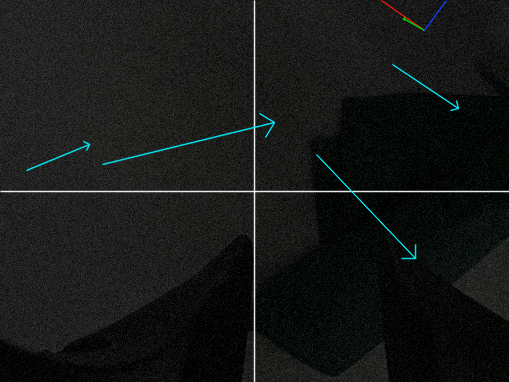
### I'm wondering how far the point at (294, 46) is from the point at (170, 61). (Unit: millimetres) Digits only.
61

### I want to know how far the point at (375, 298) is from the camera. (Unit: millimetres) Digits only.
222

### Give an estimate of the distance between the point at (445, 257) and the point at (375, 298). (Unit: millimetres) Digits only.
35

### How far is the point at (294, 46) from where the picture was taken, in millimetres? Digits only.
258

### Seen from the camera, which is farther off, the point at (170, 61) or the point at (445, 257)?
point at (170, 61)

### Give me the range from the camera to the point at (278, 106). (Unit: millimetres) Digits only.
255

